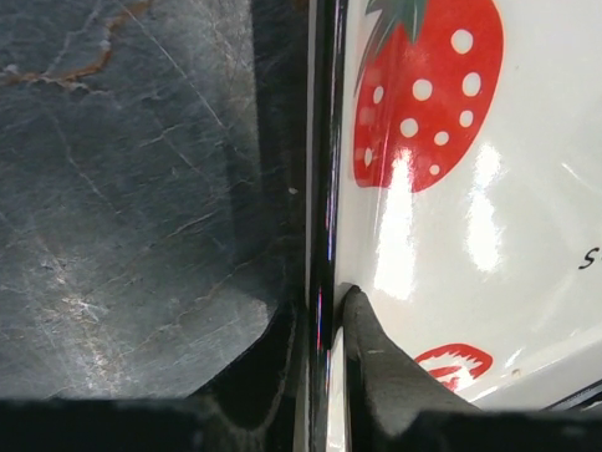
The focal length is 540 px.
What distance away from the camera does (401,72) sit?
11.3 centimetres

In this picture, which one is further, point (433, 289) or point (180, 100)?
point (433, 289)

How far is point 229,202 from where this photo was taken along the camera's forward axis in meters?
0.119

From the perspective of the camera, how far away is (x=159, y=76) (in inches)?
3.75

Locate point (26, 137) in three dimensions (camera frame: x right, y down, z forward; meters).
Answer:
(-0.046, -0.015, 0.093)

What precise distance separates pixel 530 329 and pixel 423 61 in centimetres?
15.3

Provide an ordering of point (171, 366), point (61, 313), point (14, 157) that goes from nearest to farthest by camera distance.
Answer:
point (14, 157) → point (61, 313) → point (171, 366)

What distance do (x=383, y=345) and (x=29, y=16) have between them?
0.263 feet

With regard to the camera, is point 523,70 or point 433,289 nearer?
point 523,70

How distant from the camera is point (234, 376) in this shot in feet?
0.288

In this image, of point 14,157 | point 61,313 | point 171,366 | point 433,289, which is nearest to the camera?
point 14,157

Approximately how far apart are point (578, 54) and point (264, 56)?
8.3 centimetres

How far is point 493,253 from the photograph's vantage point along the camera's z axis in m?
0.173

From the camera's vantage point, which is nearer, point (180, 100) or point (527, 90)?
point (180, 100)

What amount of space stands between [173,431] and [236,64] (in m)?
0.078

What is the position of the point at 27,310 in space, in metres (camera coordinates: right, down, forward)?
(-0.057, 0.018, 0.116)

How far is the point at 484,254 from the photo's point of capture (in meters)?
0.171

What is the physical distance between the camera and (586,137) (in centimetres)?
15.4

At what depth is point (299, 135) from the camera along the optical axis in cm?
11.5

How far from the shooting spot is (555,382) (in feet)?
0.925

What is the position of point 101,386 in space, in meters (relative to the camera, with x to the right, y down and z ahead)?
(-0.051, 0.041, 0.140)

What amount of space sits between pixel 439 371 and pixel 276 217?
0.119 meters

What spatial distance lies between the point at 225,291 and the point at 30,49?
0.072m
